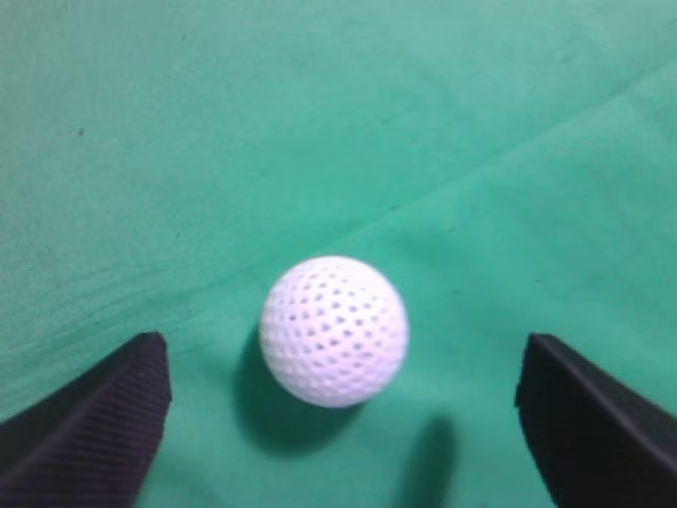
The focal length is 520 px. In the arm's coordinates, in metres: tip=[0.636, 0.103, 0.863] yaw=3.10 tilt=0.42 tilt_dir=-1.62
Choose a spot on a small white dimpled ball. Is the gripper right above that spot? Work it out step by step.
Small white dimpled ball: pixel (334, 323)
Spot straight below the gripper: (347, 368)
Gap right in the image ≈ -0.002 m
Gap up in the image ≈ 0.011 m
Image right, in the arm's axes = (cos(yaw), sin(yaw)) = (cos(3.10), sin(3.10)) = (-0.999, 0.042)
Image up, in the arm's axes = (-sin(yaw), cos(yaw)) = (-0.042, -0.999)
Move = gap right × image right + gap up × image up = -0.002 × (-0.999, 0.042) + 0.011 × (-0.042, -0.999) = (0.002, -0.011) m
New position = tip + move = (0.636, 0.103) + (0.002, -0.011) = (0.638, 0.092) m
Distance to move = √(0.002² + (-0.011)²) = 0.011 m
Lined up (within 0.02 m)? 0.011 < 0.02, so yes
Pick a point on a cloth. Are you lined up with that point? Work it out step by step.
Cloth: pixel (478, 148)
Spot straight below the gripper: (347, 368)
Gap right in the image ≈ 0.043 m
Gap up in the image ≈ 0.063 m
Image right, in the arm's axes = (cos(yaw), sin(yaw)) = (cos(3.10), sin(3.10)) = (-0.999, 0.042)
Image up, in the arm's axes = (-sin(yaw), cos(yaw)) = (-0.042, -0.999)
Move = gap right × image right + gap up × image up = 0.043 × (-0.999, 0.042) + 0.063 × (-0.042, -0.999) = (-0.046, -0.061) m
New position = tip + move = (0.636, 0.103) + (-0.046, -0.061) = (0.590, 0.042) m
Distance to move = √((-0.046)² + (-0.061)²) = 0.076 m
Lined up (within 0.02 m)? 0.076 ≥ 0.02, so no
